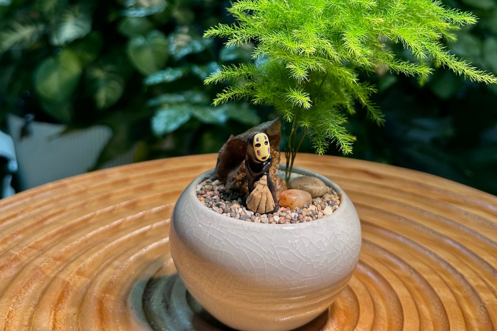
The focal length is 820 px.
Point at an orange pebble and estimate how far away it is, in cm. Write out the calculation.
Location: (295, 198)
Opposite edges: (279, 198), (311, 198)
Span in pixels = 311 - 279 = 32 px
Actual span: about 1.8 cm
Distance = focal length * actual span / span in pixels = 820 * 1.8 / 32 = 46.1 cm
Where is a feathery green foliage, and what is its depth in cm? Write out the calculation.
Location: (336, 40)
Opposite edges: (207, 82), (469, 14)
Span in pixels = sqrt((469 - 207)^2 + (82 - 14)^2) = 271 px
Actual span: about 15.0 cm
Distance = focal length * actual span / span in pixels = 820 * 15.0 / 271 = 45.4 cm
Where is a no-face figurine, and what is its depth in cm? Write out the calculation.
Location: (259, 173)
Opposite edges: (256, 133), (261, 213)
Span in pixels = sqrt((261 - 256)^2 + (213 - 133)^2) = 80 px
Actual span: about 4.3 cm
Distance = focal length * actual span / span in pixels = 820 * 4.3 / 80 = 44.1 cm
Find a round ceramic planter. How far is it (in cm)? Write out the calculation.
Location: (262, 262)
Opposite edges: (173, 256), (354, 267)
Span in pixels = sqrt((354 - 173)^2 + (267 - 256)^2) = 181 px
Actual span: about 9.4 cm
Distance = focal length * actual span / span in pixels = 820 * 9.4 / 181 = 42.6 cm
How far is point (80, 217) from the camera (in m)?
0.531
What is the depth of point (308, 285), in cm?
41.8
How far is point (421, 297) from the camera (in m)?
0.466
